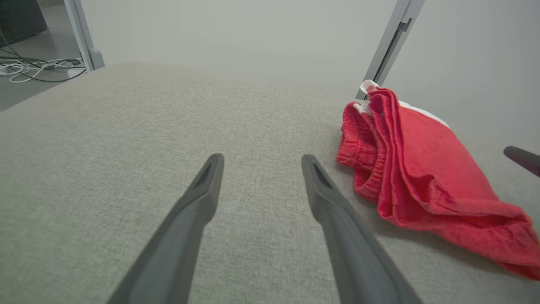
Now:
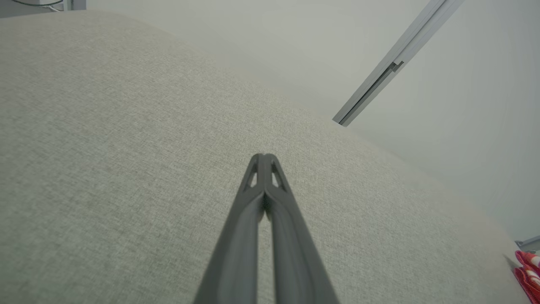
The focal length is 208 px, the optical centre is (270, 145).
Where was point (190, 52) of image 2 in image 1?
[198, 74]
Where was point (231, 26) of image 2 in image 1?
[231, 42]
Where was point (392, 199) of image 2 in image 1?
hidden
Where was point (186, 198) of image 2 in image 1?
[221, 198]
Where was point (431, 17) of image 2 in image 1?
out of view
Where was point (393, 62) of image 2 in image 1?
[401, 22]
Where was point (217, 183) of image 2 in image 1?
[247, 179]
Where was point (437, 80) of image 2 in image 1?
[455, 25]
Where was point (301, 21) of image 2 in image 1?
[294, 14]
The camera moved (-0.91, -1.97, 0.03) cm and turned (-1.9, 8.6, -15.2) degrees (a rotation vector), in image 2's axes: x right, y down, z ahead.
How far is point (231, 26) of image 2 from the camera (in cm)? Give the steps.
Same point in image 1: (231, 42)
Lens distortion: small
Corrected for the turn = (231, 42) rotated by (1.9, -8.6, 15.2) degrees = (228, 19)
Disparity in y = 19 − 26 = -7 px, too small to triangulate
Estimated depth ≈ 63.1 cm
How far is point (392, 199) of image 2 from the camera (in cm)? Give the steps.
Same point in image 1: hidden, so can't triangulate
Estimated depth ≈ 30.1 cm
